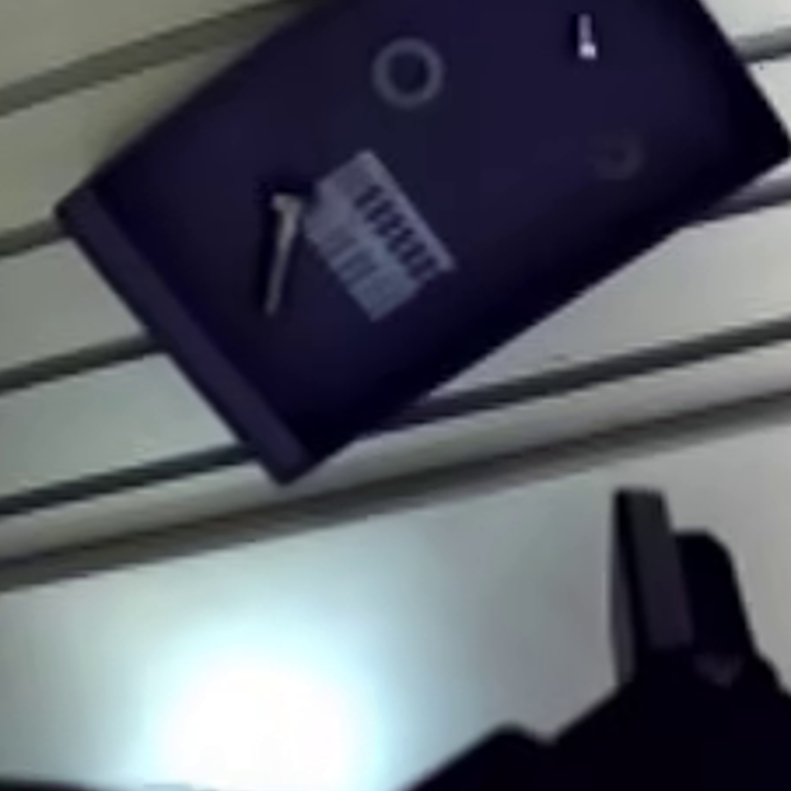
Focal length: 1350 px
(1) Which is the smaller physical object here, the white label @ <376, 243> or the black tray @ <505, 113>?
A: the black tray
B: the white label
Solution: B
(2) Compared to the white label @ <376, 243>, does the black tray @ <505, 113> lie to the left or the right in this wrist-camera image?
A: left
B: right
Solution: B
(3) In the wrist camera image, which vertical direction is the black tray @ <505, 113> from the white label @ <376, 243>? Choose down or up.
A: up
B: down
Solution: A
